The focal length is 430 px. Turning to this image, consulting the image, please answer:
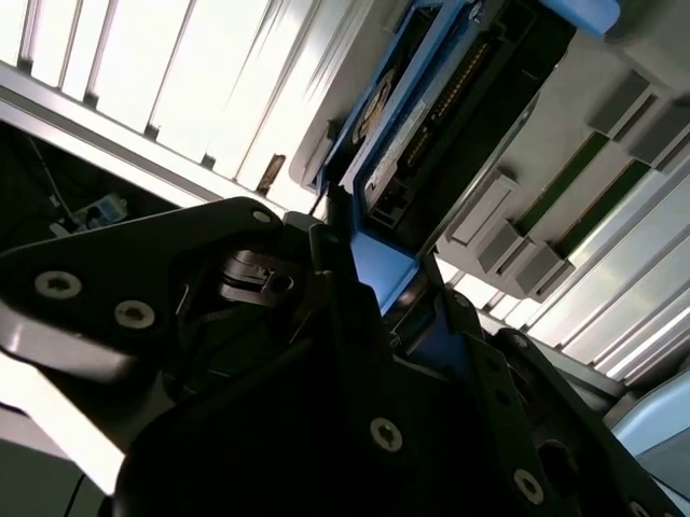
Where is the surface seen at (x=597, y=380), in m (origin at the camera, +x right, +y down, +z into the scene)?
(0.230, 0.113, 0.383)

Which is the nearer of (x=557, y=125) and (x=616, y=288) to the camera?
(x=557, y=125)

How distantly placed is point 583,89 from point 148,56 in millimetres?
261

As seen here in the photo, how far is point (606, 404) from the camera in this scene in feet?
1.293

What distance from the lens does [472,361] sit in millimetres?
91

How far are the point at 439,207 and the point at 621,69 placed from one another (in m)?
0.203

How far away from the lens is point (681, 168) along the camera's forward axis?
0.283m

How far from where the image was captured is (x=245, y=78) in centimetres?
25.8

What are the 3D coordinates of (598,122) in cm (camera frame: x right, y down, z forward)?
(15.4, -8.1, 25.4)

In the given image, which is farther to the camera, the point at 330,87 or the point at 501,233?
the point at 501,233

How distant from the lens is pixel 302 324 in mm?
95

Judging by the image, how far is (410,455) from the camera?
0.204 feet

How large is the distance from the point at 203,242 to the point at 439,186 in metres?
0.070

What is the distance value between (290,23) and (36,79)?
0.529 ft

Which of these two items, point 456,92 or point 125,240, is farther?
point 456,92

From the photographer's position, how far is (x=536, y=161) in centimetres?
27.4

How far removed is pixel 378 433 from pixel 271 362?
0.024 meters

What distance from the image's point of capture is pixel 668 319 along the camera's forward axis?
13.55 inches

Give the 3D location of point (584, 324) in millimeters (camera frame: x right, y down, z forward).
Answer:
(200, 57, 350)

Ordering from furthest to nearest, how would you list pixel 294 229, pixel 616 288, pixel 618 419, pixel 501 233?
1. pixel 618 419
2. pixel 616 288
3. pixel 501 233
4. pixel 294 229

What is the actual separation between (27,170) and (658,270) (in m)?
1.383

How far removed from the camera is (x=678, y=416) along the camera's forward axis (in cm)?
34.9

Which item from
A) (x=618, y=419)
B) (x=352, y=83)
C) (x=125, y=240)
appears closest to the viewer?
(x=125, y=240)
